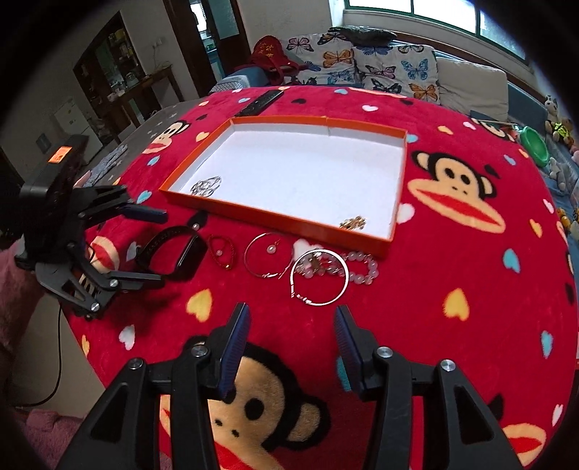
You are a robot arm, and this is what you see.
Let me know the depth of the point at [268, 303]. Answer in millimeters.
Around 185mm.
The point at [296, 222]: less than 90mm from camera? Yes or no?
no
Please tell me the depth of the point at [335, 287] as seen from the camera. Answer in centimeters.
Around 18.3cm.
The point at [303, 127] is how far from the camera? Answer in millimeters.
304mm from the camera.
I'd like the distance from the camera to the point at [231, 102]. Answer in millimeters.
454mm from the camera.
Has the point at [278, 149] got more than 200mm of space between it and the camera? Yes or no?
yes
